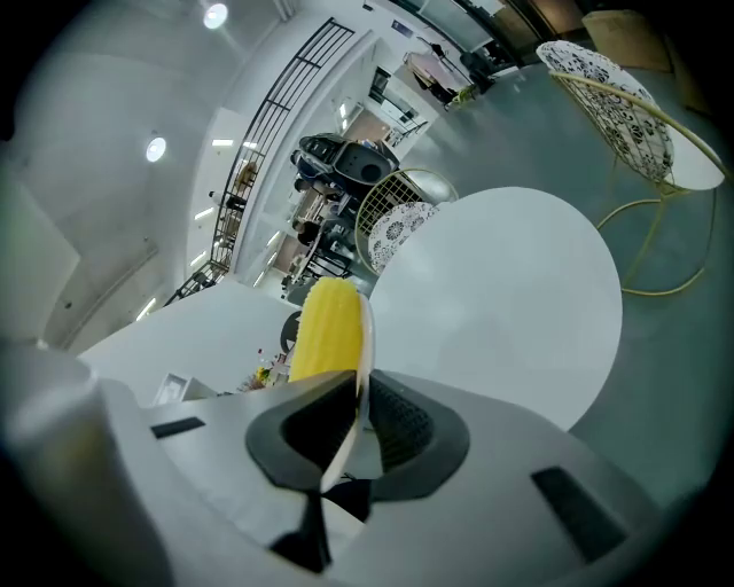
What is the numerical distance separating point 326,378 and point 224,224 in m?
6.422

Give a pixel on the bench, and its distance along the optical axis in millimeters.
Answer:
(505,291), 201 millimeters

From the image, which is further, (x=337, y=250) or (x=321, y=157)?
(x=337, y=250)

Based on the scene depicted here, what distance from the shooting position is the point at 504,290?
20.3 centimetres

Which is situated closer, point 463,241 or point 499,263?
point 499,263

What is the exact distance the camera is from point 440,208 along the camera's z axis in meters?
0.686

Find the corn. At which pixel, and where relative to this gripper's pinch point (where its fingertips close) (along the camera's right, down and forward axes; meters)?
(328, 327), offset (-0.019, -0.027, 0.012)

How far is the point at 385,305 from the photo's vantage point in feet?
1.423

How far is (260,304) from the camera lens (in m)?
3.335

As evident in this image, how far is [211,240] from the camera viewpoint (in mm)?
4475

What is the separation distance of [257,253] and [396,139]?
585.6cm

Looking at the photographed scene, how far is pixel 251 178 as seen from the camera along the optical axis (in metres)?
3.868

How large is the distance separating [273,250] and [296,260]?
9.860 ft

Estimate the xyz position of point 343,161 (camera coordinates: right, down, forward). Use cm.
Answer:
(-18.0, -104.3, 120.1)

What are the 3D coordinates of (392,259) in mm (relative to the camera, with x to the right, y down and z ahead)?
(78, -90, 496)

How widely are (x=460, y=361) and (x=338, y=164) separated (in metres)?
1.532

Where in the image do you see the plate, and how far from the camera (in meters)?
[365, 338], 0.117 meters

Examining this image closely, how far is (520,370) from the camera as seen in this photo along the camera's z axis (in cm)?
14.5

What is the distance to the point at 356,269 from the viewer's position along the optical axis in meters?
2.871

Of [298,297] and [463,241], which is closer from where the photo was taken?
[463,241]
